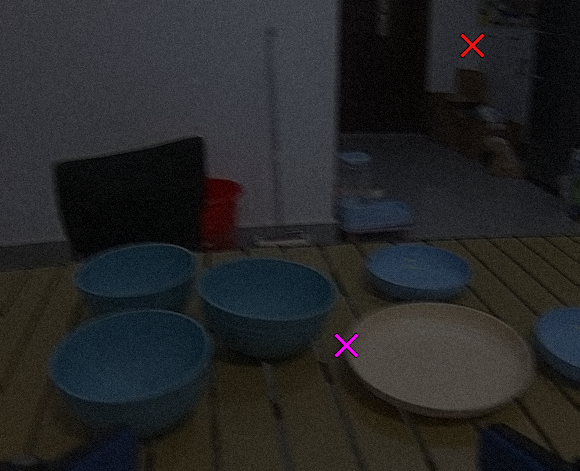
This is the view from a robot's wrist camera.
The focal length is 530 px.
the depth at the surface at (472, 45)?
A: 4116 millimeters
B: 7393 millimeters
A
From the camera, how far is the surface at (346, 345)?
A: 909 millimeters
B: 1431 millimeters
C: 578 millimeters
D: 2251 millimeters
C
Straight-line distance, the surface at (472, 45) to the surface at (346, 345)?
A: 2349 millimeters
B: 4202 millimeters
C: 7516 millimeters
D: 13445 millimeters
B
